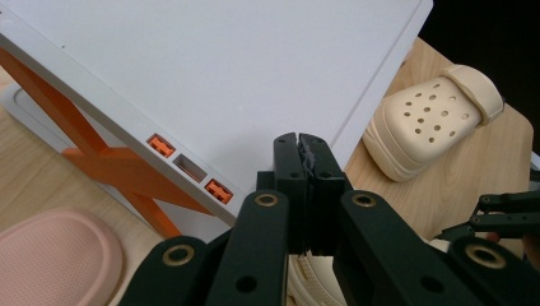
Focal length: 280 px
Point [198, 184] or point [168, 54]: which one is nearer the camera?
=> point [198, 184]
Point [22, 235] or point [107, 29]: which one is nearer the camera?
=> point [107, 29]
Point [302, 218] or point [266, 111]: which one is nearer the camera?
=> point [302, 218]
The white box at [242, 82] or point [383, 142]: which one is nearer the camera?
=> the white box at [242, 82]
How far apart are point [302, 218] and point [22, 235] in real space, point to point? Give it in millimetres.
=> 218 millimeters
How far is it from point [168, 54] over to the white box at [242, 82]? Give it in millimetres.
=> 34 millimeters
